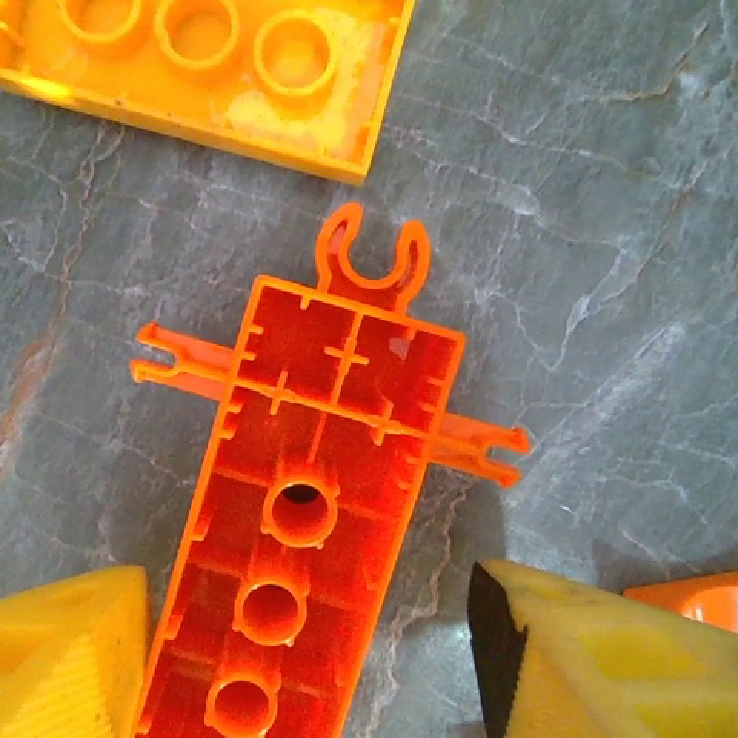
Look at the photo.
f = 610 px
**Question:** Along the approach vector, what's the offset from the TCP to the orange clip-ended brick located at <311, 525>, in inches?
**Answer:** 0.2 inches

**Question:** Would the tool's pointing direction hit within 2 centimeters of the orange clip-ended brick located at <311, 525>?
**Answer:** Yes

